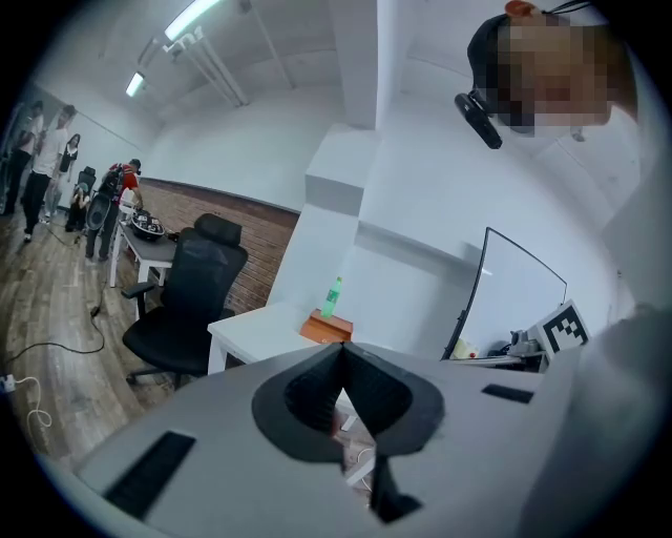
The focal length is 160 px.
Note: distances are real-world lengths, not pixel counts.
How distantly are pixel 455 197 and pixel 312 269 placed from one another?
1.182 m

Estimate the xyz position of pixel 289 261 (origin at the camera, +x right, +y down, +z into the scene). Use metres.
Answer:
(-0.334, -0.037, 1.065)

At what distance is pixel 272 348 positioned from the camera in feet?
1.644

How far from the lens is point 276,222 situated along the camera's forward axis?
1316 millimetres

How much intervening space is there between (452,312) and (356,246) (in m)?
0.921

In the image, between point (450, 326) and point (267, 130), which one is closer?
point (450, 326)

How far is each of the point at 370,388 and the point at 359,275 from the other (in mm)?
1113

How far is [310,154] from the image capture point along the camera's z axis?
3.918 feet

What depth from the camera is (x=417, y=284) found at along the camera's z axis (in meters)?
1.112

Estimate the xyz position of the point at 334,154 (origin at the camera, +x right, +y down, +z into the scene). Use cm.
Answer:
(-2.1, -73.8, 91.9)

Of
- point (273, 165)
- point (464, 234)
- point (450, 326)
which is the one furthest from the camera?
point (273, 165)

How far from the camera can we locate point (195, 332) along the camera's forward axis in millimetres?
710

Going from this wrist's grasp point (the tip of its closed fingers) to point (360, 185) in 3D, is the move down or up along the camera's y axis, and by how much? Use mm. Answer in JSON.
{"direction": "up", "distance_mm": 537}

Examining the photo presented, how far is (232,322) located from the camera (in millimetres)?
538

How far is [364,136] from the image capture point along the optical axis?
908 millimetres

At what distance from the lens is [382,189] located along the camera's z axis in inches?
40.94

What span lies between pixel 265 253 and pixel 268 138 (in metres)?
1.201

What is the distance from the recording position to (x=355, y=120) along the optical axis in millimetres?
884

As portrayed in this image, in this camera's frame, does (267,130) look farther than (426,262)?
Yes

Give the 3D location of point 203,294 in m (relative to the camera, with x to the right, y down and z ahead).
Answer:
(-0.867, 0.183, 0.833)

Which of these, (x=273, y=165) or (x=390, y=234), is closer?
(x=390, y=234)

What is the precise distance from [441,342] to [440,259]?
2.159 feet

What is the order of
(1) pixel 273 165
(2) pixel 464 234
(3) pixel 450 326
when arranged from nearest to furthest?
(2) pixel 464 234 → (3) pixel 450 326 → (1) pixel 273 165

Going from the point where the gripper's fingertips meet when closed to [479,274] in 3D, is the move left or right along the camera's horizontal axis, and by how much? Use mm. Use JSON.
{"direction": "right", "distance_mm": 857}

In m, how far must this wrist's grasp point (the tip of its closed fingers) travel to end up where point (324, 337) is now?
0.621

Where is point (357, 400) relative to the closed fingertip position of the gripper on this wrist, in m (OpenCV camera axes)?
(0.004, 0.030, -0.030)

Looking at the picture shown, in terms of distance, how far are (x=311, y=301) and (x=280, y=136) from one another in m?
1.590
